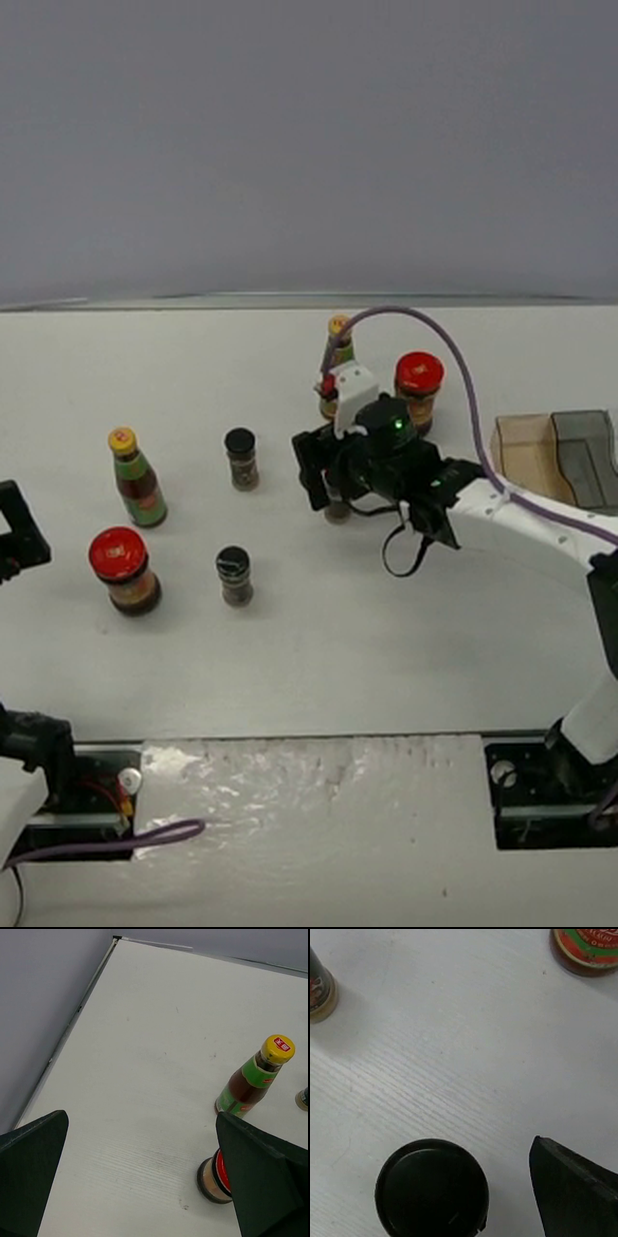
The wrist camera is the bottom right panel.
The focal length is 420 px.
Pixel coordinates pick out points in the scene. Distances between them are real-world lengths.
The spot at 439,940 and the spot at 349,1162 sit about 15.3cm from each other.
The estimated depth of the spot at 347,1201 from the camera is 24.2cm.
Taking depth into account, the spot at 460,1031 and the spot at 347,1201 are 12.5cm apart.
